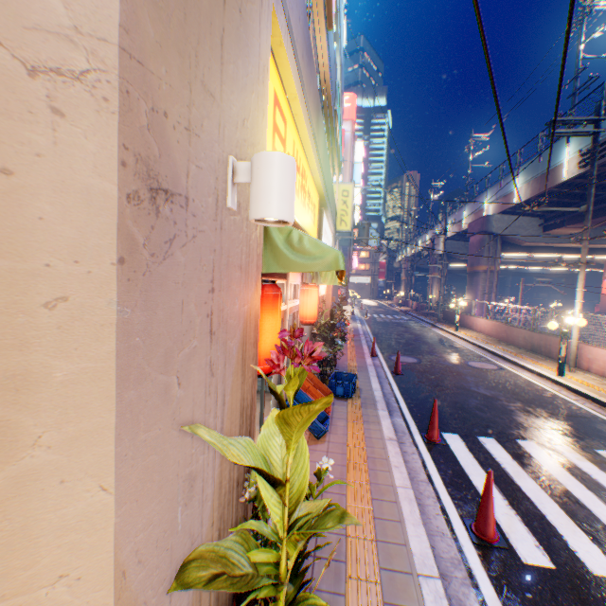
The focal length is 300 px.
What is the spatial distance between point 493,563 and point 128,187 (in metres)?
5.03

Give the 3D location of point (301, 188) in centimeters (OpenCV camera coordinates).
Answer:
(-3, -207, 550)

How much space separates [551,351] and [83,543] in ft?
57.4

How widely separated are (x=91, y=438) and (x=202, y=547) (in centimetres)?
100

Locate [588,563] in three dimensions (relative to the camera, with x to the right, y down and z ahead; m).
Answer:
(3.33, 3.05, 3.54)

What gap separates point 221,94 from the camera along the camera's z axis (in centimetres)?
180

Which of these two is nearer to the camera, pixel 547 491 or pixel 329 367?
pixel 547 491

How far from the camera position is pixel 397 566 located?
3152 millimetres

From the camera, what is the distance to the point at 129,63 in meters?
1.07

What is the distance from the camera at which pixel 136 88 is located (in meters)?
1.12

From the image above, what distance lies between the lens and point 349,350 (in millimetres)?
13469

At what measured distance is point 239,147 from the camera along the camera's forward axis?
2.12 metres

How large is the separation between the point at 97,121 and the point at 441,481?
603 cm

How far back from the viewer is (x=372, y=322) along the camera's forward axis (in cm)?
2647

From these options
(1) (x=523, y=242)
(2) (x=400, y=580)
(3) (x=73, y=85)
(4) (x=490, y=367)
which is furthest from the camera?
(1) (x=523, y=242)

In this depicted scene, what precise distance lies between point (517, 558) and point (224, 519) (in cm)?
364

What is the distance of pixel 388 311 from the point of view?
132ft

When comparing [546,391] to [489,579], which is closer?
[489,579]

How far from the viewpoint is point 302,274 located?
7.50m

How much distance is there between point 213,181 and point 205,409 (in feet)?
4.47

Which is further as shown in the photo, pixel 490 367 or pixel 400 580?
pixel 490 367

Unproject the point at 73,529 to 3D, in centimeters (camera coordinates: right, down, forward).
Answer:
(-80, 79, 106)

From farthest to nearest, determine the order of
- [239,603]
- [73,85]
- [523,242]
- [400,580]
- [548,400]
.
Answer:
[523,242], [548,400], [400,580], [239,603], [73,85]
